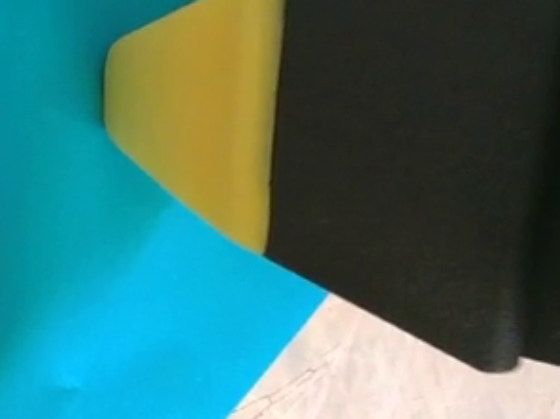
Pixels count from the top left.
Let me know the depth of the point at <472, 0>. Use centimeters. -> 8.0 centimeters
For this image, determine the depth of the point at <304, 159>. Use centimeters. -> 8.9 centimeters
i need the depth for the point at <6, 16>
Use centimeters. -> 10.5 centimeters
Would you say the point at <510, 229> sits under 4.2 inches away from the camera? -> Yes
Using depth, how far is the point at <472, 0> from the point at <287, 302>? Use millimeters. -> 90 millimeters
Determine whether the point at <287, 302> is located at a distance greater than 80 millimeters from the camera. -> Yes
